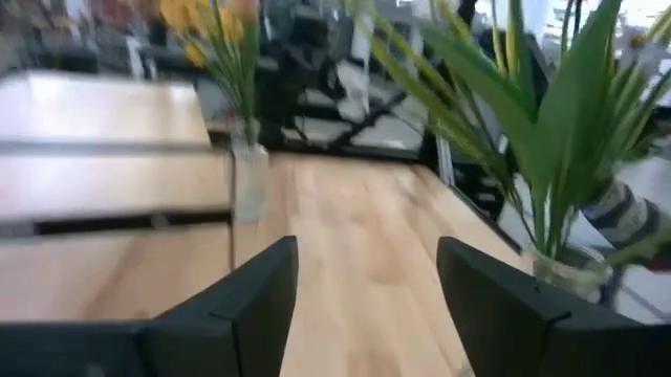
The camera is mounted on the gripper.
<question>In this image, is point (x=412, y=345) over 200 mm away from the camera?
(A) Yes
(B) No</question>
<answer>A</answer>
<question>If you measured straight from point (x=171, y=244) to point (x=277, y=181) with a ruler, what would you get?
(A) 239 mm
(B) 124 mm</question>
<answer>A</answer>
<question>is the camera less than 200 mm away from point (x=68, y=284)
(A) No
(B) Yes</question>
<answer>A</answer>
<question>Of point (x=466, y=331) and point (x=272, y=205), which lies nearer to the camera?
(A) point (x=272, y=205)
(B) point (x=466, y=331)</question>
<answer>B</answer>
